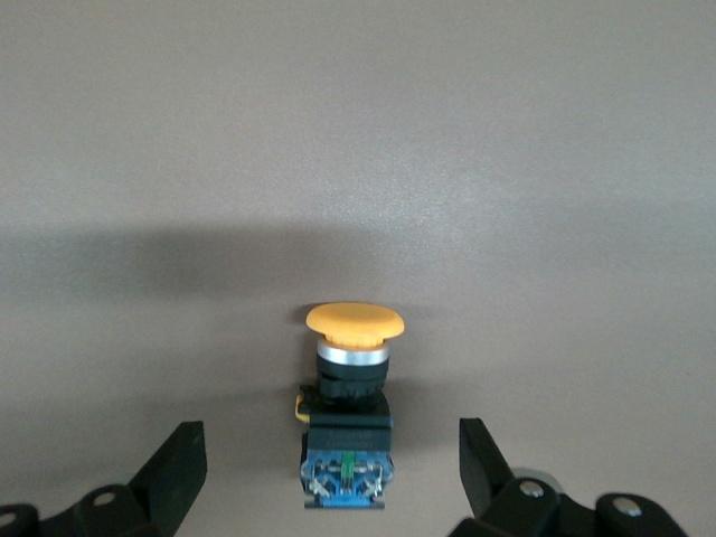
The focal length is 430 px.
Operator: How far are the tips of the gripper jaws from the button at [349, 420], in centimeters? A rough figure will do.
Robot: 1 cm
